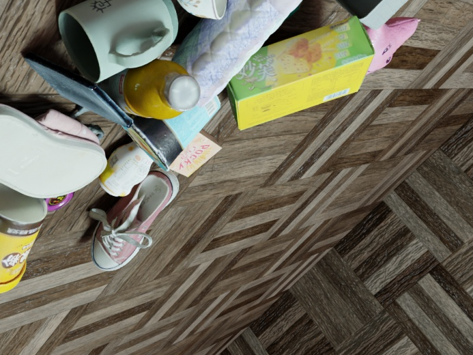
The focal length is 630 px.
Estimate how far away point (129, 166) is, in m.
0.915
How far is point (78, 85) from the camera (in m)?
0.694
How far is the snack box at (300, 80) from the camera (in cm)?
95.7
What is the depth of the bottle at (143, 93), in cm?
70.9
